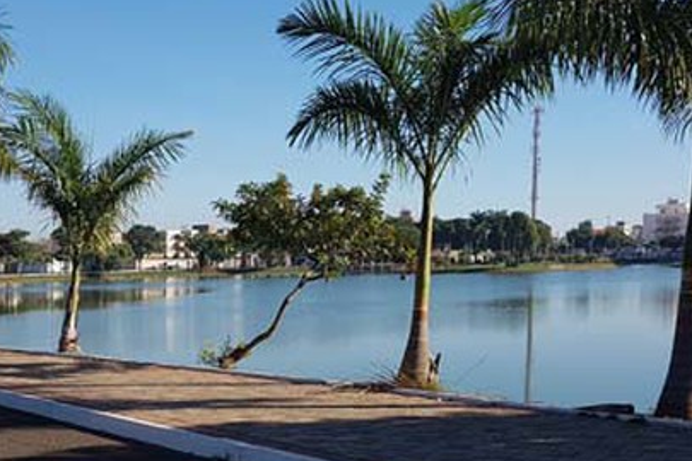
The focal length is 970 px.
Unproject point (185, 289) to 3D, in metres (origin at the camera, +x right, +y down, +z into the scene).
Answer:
(-12.07, 4.45, 73.27)

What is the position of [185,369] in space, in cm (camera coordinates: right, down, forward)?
(-210, 183, 1275)

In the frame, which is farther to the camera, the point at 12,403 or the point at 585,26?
the point at 12,403

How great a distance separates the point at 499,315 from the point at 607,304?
9.47 m

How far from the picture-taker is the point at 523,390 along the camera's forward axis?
54.4 ft

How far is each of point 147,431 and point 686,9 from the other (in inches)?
233

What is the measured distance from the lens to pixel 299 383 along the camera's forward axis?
1135 centimetres

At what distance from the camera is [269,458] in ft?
22.5

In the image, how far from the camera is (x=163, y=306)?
44.7m

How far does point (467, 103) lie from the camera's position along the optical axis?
37.8 feet

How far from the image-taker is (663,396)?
29.2 ft

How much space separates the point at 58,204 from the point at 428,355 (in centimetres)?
900

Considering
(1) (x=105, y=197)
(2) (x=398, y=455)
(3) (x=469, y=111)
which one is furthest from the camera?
(1) (x=105, y=197)

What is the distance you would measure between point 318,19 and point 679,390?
5917 millimetres

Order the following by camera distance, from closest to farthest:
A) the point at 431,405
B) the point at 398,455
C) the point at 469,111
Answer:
the point at 398,455 → the point at 431,405 → the point at 469,111

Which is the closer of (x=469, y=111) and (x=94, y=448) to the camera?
(x=94, y=448)

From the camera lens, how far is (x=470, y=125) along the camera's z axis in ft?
38.6

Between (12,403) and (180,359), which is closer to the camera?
(12,403)

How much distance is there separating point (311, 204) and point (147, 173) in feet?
13.8

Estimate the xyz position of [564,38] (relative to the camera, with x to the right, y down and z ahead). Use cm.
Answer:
(188, -165, 827)

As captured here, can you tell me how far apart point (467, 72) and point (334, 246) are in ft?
16.1

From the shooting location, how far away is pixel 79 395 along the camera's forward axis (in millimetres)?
10019

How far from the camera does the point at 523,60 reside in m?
10.2
